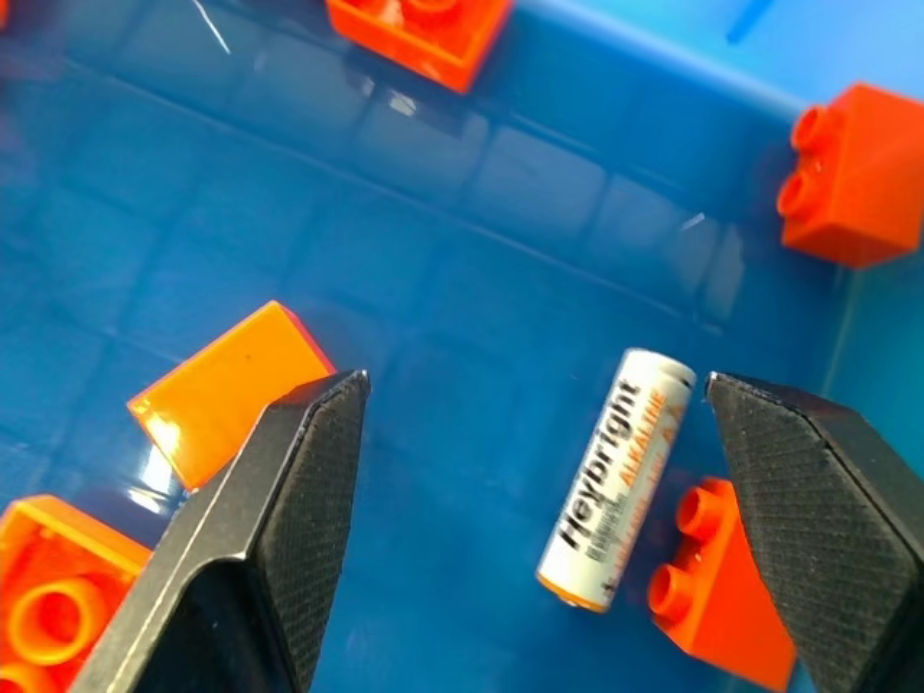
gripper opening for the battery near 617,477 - 1.5 centimeters
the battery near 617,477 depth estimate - 11.6 centimeters
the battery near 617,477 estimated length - 5.5 centimeters
